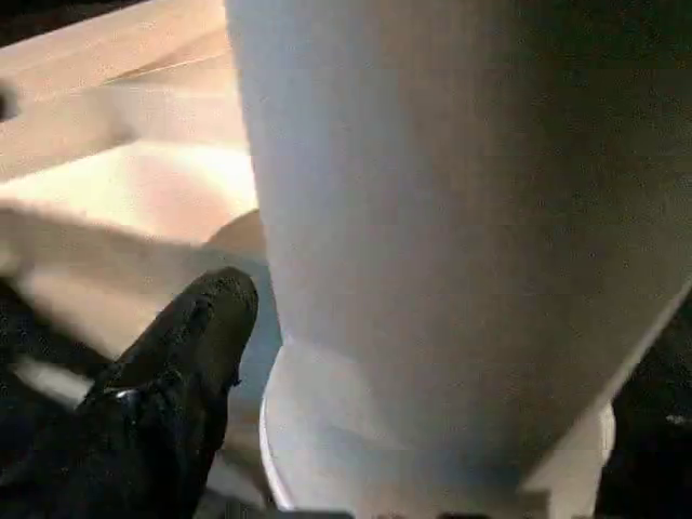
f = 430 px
the surface at column 115, row 415 z-depth = 56 mm
